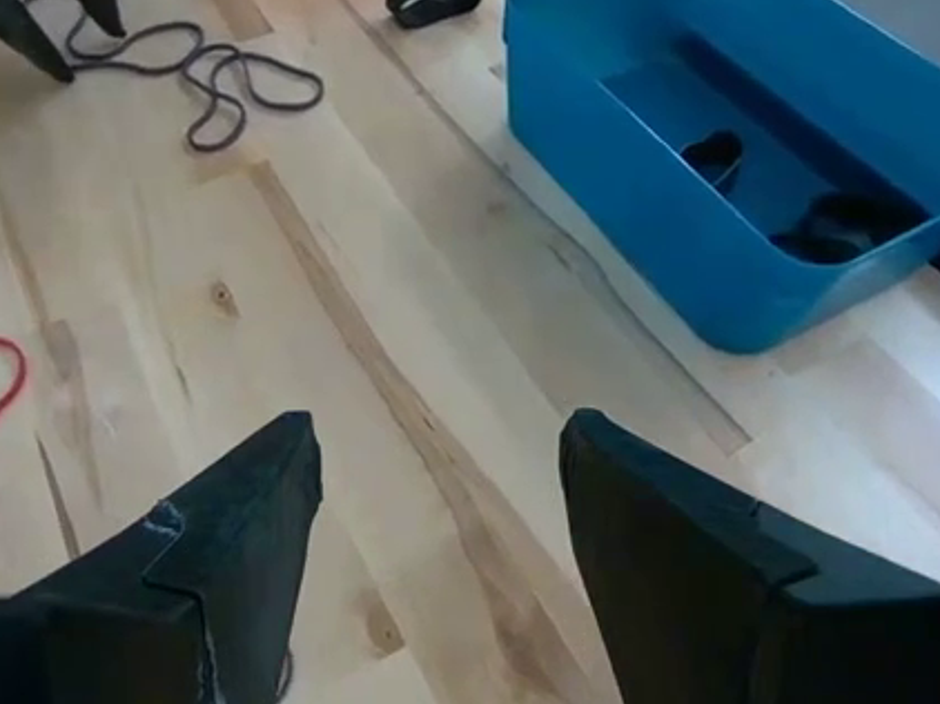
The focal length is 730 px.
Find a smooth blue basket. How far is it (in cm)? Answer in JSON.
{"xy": [676, 41], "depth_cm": 37.8}
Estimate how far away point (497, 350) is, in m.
0.286
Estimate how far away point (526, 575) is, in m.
0.236
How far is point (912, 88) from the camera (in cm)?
29.0
